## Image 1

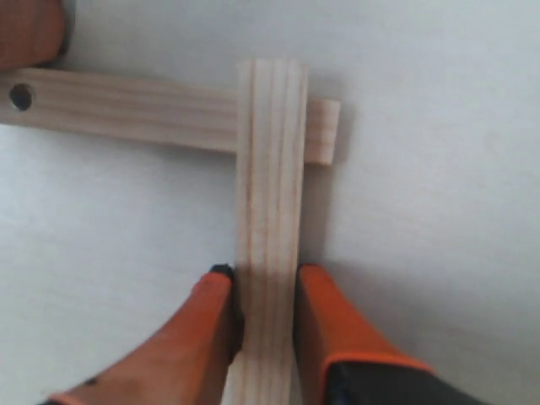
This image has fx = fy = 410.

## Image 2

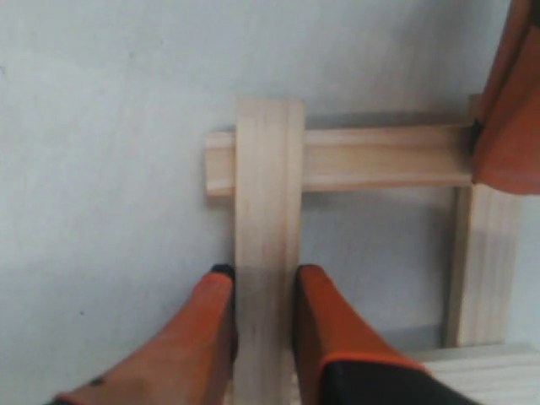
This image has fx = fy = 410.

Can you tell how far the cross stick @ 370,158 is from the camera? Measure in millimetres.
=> 119 millimeters
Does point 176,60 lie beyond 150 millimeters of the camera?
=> no
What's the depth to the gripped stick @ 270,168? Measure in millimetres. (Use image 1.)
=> 101 millimeters
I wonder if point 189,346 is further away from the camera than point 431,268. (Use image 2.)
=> no
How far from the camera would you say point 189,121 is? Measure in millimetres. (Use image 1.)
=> 106 millimeters
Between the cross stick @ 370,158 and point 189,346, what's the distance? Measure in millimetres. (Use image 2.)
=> 72 millimeters
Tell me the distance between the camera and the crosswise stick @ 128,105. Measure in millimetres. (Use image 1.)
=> 108 millimeters
